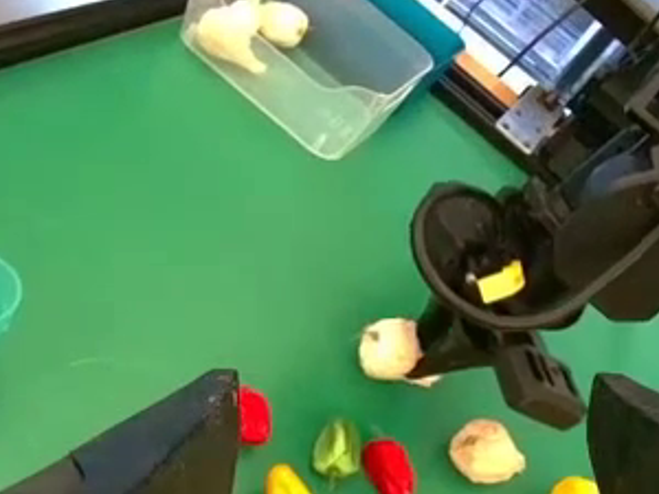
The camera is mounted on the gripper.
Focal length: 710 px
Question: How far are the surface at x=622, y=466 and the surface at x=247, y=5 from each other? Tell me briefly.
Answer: Looks like 0.609m.

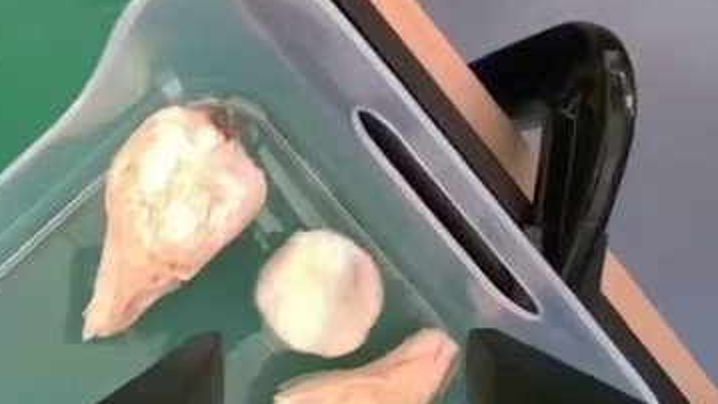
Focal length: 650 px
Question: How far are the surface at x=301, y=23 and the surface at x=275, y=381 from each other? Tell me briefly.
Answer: Looks like 0.112m.

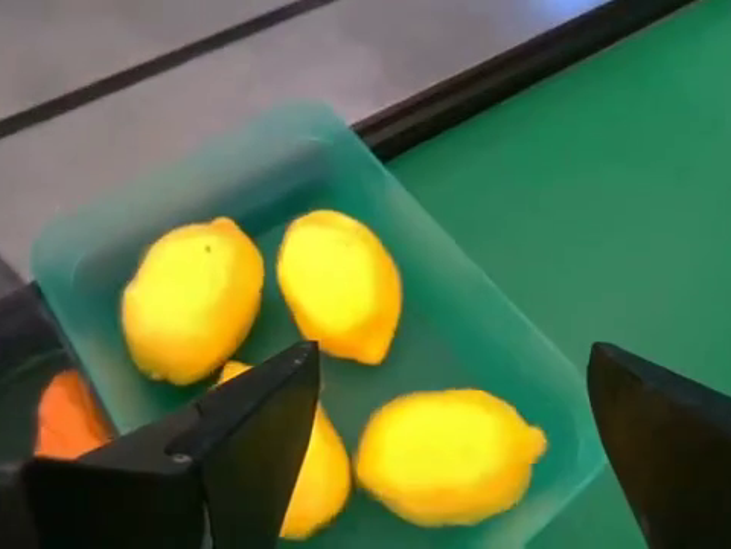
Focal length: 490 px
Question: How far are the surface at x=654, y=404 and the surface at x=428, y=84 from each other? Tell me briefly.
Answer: Looks like 0.282m.

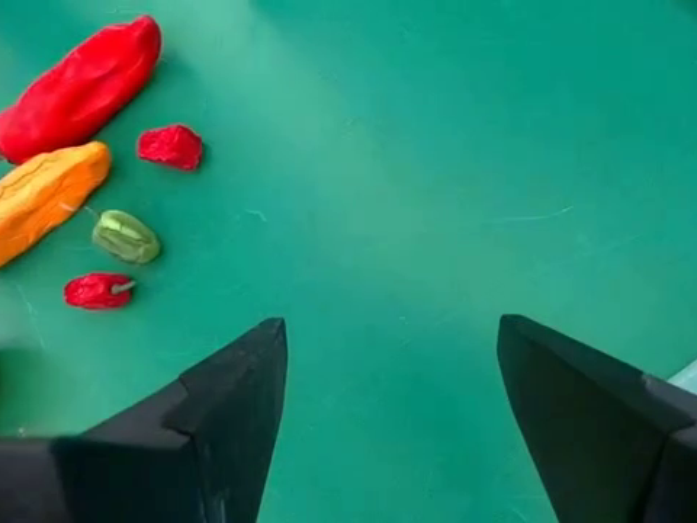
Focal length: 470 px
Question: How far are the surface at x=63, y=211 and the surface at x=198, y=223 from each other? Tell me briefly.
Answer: Looks like 0.089m.

